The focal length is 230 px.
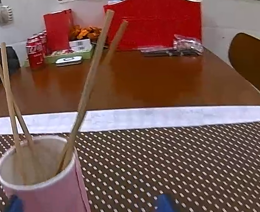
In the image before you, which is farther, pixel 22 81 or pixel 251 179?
pixel 22 81

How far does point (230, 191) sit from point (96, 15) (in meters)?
1.04

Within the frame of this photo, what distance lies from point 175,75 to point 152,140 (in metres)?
0.34

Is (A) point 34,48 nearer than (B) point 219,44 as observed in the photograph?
Yes

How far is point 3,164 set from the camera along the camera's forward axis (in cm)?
19.9

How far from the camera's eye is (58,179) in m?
0.18

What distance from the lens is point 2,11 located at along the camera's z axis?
1.05 metres

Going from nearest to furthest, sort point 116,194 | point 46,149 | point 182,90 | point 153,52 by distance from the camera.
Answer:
point 46,149, point 116,194, point 182,90, point 153,52

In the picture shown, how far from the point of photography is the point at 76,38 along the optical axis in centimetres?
103.8

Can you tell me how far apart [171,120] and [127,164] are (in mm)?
149

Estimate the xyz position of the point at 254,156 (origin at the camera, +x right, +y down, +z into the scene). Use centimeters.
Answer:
(20.8, 7.5, 34.1)

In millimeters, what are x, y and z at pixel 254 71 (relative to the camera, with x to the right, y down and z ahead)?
(495, -147, 830)

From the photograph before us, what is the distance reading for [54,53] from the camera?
1.00 m

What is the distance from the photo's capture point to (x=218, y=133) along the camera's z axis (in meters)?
0.40

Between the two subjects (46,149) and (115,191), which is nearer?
(46,149)

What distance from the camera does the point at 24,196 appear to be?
0.559ft

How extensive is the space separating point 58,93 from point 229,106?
43.3 cm

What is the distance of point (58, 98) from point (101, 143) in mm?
244

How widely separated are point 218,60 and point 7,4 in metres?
1.05

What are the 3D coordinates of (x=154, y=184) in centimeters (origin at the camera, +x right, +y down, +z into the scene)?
(3.5, 10.5, 30.4)

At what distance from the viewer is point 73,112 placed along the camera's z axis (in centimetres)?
49.6

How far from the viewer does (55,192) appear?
0.18m

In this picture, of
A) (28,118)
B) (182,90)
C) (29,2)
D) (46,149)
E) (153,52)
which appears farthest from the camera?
(29,2)
